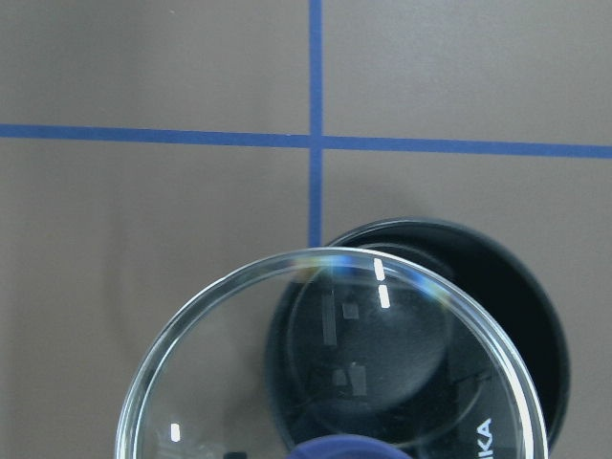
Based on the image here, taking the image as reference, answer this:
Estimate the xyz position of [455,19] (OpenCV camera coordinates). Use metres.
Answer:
(0.117, -0.166, 0.348)

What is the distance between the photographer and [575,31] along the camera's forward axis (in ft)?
1.147

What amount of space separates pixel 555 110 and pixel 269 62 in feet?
0.742

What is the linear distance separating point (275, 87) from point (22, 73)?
194 mm

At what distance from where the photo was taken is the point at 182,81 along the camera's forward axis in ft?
1.118

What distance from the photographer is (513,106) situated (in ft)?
1.134

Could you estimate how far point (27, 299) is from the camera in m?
0.330

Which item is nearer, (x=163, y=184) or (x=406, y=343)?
(x=406, y=343)

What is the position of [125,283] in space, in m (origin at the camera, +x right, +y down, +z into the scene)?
(-0.135, 0.039, 0.332)

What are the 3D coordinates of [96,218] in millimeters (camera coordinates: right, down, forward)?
(-158, -10, 334)

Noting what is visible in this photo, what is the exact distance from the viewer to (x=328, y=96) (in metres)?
0.343

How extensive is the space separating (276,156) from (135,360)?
186mm

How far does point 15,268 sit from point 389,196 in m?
0.287

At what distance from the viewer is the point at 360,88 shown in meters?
0.344

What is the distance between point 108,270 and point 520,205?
0.318 metres

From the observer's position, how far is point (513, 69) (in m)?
0.347

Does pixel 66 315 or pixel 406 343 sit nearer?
pixel 406 343

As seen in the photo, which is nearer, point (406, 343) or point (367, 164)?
point (406, 343)

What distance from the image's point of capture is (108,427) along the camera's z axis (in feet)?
1.072

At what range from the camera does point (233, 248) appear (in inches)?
13.22

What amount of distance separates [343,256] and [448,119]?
0.177 metres
